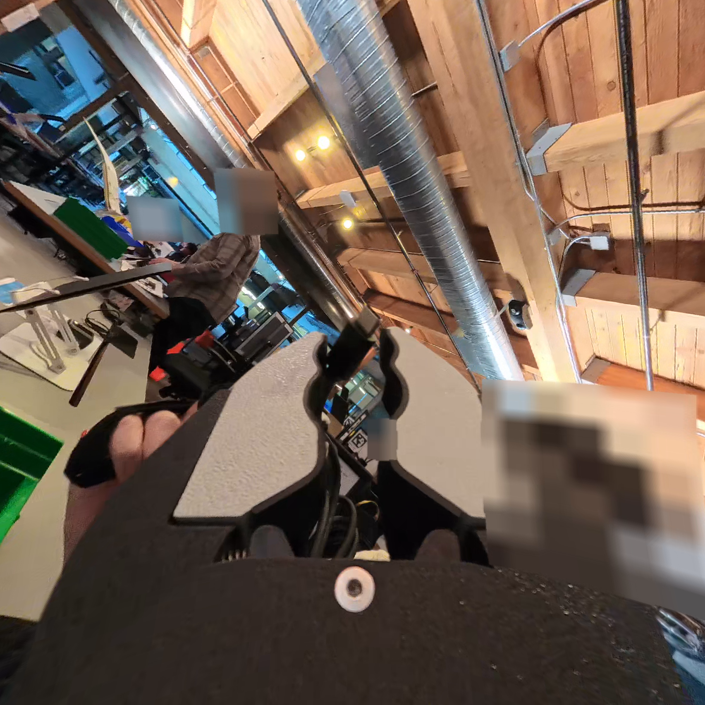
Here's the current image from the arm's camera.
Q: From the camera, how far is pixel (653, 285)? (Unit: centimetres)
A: It's 250.8 cm away.
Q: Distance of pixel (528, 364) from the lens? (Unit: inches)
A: The camera is 159.2 in from pixel (528, 364).
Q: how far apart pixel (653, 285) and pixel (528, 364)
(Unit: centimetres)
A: Around 167.7 cm.
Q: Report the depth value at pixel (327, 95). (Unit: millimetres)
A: Pixel (327, 95) sits about 2385 mm away.
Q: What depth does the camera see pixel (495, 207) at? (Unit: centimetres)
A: Depth: 241.4 cm.
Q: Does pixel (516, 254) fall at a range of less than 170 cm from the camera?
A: No.
